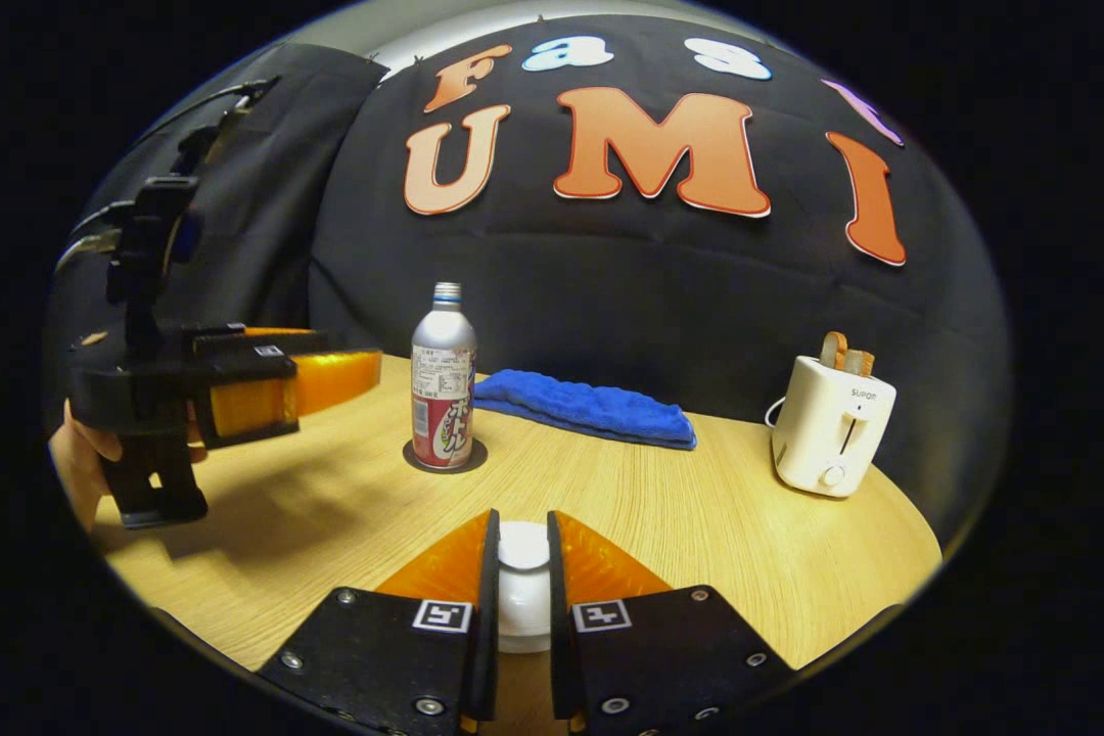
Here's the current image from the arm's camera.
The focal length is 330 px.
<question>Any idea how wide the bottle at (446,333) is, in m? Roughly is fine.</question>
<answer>0.06 m wide.</answer>
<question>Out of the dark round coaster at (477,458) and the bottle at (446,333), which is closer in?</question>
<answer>That's the bottle.</answer>
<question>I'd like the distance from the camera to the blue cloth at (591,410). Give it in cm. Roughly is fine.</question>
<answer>The depth is 46 cm.</answer>
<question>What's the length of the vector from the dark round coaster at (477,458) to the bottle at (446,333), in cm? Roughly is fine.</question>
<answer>Close to 17 cm.</answer>
